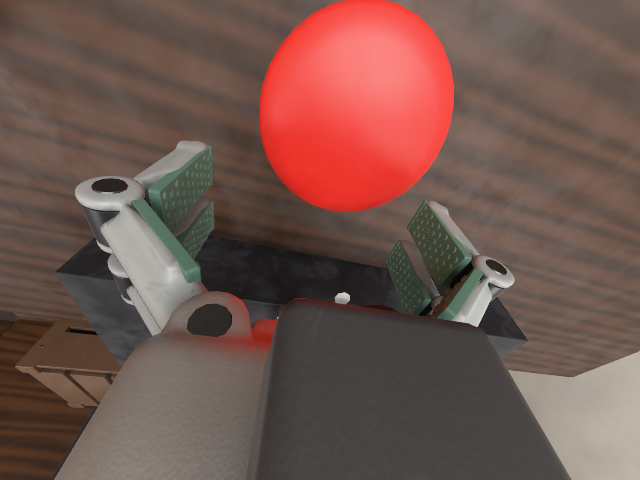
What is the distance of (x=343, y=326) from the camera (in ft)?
0.093

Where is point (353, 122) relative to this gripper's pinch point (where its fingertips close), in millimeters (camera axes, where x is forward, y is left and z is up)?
(-18, -20, 44)

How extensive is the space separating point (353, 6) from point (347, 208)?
96mm

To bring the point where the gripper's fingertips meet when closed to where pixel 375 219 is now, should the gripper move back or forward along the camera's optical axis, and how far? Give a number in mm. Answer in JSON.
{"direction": "forward", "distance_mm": 153}

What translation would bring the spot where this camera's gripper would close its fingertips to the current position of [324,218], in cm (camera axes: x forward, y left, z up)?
(15.2, -0.9, 1.1)

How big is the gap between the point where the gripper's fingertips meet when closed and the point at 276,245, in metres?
0.190

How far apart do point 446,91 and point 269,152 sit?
95 mm

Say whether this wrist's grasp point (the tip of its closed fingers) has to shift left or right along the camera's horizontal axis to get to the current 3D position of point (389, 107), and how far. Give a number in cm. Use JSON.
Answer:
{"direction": "right", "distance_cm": 3.7}

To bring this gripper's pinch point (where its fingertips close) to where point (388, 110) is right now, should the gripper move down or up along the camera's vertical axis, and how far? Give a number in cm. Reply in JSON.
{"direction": "up", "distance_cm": 4.8}

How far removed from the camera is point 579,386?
5.302 ft

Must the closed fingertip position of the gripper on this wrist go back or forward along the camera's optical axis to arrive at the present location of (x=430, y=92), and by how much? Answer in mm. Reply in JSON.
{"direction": "back", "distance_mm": 26}

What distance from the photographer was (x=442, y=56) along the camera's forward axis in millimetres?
106

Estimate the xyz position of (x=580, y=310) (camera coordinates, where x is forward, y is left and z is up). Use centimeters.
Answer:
(42.5, -47.7, -12.9)

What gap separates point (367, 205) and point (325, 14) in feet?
0.313

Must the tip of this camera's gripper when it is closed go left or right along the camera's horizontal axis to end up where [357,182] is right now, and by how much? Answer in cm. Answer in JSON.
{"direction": "right", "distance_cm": 2.5}

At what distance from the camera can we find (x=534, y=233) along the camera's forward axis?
0.305m

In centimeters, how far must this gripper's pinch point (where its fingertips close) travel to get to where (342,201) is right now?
2.3

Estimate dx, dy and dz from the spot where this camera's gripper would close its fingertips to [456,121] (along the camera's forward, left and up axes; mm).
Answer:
(81, -131, 95)

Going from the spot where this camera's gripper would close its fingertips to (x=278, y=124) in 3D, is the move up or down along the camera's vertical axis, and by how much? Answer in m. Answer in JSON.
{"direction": "up", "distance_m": 0.044}

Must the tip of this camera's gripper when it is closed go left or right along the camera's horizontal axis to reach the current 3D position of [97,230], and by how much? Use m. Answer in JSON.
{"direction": "left", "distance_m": 0.064}
